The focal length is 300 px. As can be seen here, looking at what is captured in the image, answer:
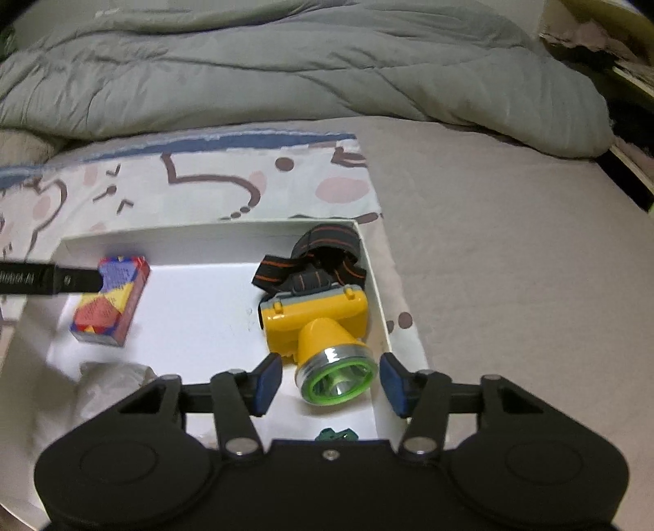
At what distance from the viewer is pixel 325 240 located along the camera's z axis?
0.753 ft

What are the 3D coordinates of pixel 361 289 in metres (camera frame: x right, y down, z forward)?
(0.020, 0.004, 0.218)

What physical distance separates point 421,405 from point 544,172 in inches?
27.35

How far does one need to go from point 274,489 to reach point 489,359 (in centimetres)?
26.6

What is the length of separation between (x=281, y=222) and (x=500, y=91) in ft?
2.123

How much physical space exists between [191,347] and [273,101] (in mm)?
475

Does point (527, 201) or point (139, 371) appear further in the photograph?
point (527, 201)

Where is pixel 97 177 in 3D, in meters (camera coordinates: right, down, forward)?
(-0.348, -0.157, 0.328)

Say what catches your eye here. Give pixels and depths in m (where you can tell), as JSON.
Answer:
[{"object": "white shallow box", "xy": [204, 239], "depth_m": 0.261}, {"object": "yellow headlamp", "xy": [317, 323], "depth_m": 0.197}, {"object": "crumpled clear bag", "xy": [110, 380]}]

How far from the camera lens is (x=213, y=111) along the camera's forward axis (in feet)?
1.560

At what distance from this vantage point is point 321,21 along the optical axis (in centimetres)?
58.4

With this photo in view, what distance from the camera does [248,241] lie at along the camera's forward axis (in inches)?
10.60

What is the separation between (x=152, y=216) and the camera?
0.316m

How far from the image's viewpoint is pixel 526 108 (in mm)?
538

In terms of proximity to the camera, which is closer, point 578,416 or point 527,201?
point 578,416

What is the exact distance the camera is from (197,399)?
85 millimetres

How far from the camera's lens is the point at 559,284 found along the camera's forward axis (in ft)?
1.060

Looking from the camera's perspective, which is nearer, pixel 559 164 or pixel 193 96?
pixel 193 96
